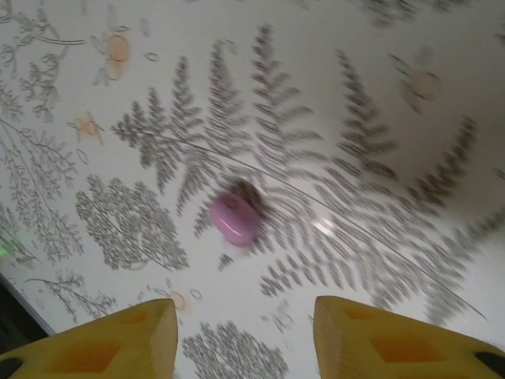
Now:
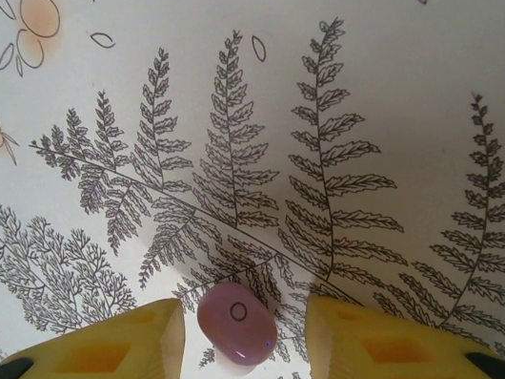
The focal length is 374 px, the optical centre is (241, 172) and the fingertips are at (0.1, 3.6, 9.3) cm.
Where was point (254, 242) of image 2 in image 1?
[243, 166]
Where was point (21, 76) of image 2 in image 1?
[107, 87]
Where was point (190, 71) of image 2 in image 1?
[197, 65]
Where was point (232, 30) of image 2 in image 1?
[216, 39]
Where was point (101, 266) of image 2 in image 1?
[153, 206]
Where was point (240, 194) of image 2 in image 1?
[231, 135]
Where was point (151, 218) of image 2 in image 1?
[183, 162]
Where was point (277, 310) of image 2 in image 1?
[260, 211]
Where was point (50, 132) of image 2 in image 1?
[122, 118]
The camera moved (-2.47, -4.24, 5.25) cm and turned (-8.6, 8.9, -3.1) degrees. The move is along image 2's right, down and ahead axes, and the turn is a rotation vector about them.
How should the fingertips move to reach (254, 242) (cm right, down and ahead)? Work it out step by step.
Match in image 1: (243, 166)
Lens distortion: small
Without the rotation = (243, 166) rotated by (8.6, -8.9, 3.1) degrees = (186, 107)
Parallax in y = 107 - 242 = -135 px
Pixels from centre = 107 - 172 = -65 px
Depth = (focal length * move down - pixels from centre * move ahead) / parallax = (374 * (-4.24) - (-65) * 5.25) / (-135) = (-1585.76 - (-341.25)) / (-135) = -1244.51 / (-135) = 9.2 cm
Right of the camera = (x - centre x) * depth / focal length = (254 - 241) * 9.2 / 374 = 0.3 cm
Down from the camera = (y - centre y) * depth / focal length = (242 - 172) * 9.2 / 374 = 1.7 cm
From the fingertips = (right, down, depth) - fingertips = (0.3, 1.7, 9.2) - (0.1, 3.6, 9.3) = (0.2, -1.9, -0.1) cm
Would the fingertips close on that exact spot? maybe
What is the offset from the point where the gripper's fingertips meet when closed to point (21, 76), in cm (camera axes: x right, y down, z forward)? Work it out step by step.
Match in image 1: (107, 87)
Lens distortion: small
Without the rotation = (107, 87) rotated by (8.6, -8.9, 3.1) degrees = (35, 7)
Parallax in y = 7 - 76 = -69 px
Pixels from centre = 7 - 172 = -165 px
Depth = (focal length * move down - pixels from centre * move ahead) / parallax = (374 * (-4.24) - (-165) * 5.25) / (-69) = (-1585.76 - (-866.25)) / (-69) = -719.51 / (-69) = 10.4 cm
Right of the camera = (x - centre x) * depth / focal length = (21 - 241) * 10.4 / 374 = -6.1 cm
Down from the camera = (y - centre y) * depth / focal length = (76 - 172) * 10.4 / 374 = -2.7 cm
From the fingertips = (right, down, depth) - fingertips = (-6.1, -2.7, 10.4) - (0.1, 3.6, 9.3) = (-6.2, -6.3, 1.1) cm
Would the fingertips close on that exact spot? no
